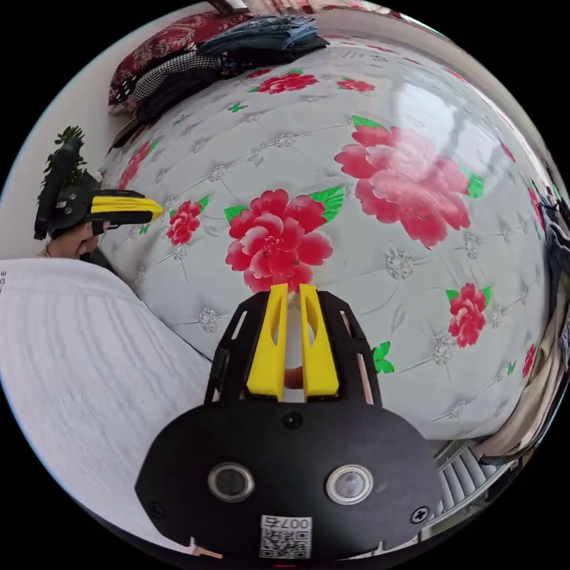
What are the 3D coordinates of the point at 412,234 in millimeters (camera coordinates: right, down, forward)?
(191, -89, 204)

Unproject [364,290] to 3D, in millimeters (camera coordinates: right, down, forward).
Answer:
(109, -4, 224)

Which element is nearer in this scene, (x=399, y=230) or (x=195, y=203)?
(x=399, y=230)

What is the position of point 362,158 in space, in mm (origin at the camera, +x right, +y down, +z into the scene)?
(131, -235, 219)

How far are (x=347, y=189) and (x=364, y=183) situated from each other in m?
0.032

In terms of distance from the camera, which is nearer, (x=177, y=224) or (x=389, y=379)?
(x=389, y=379)

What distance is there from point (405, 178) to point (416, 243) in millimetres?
119

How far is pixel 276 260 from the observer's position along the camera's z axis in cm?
25.6

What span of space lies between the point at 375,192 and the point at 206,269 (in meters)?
0.318

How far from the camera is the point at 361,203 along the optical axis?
22.3cm

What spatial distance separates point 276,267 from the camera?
10.07 inches

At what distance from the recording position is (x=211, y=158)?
0.976ft

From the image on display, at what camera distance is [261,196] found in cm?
26.4

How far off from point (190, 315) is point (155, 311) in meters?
0.123

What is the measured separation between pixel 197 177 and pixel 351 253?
38.0cm

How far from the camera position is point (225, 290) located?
27.4cm

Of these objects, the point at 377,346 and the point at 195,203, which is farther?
the point at 195,203

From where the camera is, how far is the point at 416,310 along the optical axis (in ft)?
0.667

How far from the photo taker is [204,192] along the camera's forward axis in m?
0.296

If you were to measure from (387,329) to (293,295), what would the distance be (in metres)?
0.148

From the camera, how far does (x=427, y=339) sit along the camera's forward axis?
196 millimetres
